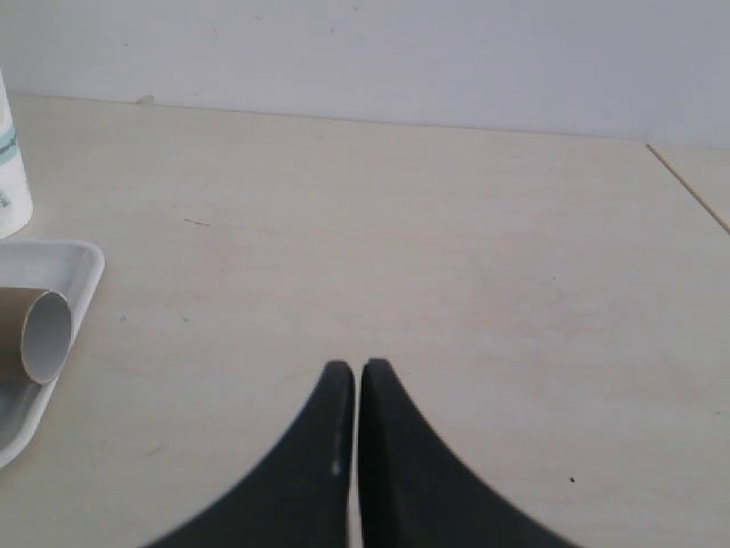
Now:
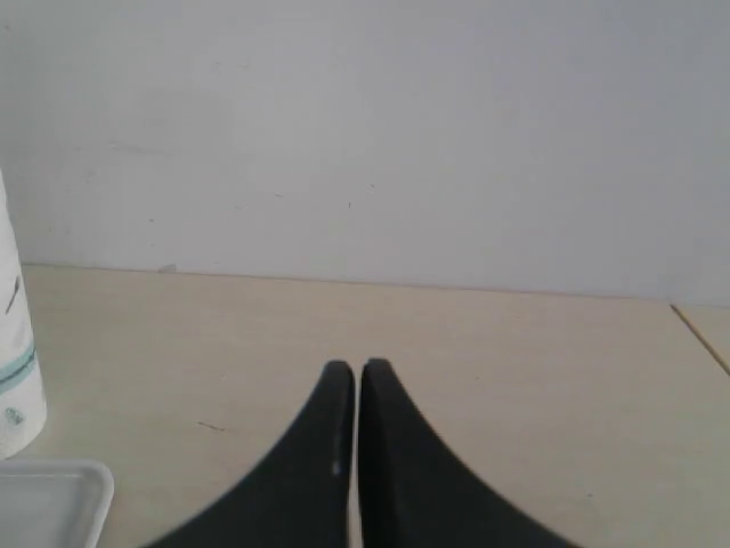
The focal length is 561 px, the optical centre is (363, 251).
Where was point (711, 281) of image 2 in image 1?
[687, 119]
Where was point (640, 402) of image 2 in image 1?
[608, 215]
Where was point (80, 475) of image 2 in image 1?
[71, 249]
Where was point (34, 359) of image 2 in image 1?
[16, 146]
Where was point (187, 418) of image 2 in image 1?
[173, 216]
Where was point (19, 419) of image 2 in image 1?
[6, 202]
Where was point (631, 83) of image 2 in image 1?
out of view
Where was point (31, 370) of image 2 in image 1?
[13, 155]
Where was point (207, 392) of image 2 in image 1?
[191, 198]
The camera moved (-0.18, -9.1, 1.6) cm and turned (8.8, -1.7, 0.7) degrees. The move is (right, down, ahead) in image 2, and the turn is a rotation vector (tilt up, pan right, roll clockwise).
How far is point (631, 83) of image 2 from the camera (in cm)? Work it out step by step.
In image 1: out of view, so can't triangulate
Depth by eye ≈ 55.4 cm
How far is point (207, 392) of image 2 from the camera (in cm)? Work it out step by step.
In image 1: (191, 198)
Lens distortion: small
Corrected for the turn = (191, 198) rotated by (-8.8, 1.7, -0.7) degrees = (209, 286)
Parallax in y = 286 − 392 = -106 px
Pixels from centre = 286 − 251 = 35 px
Depth = (focal length × move down − pixels from centre × move ahead) ÷ parallax = (561 × (-9.1) − 35 × 1.6) ÷ (-106) = (-5105.1 − 56) ÷ (-106) = -5161.1 ÷ (-106) = 48.7 cm
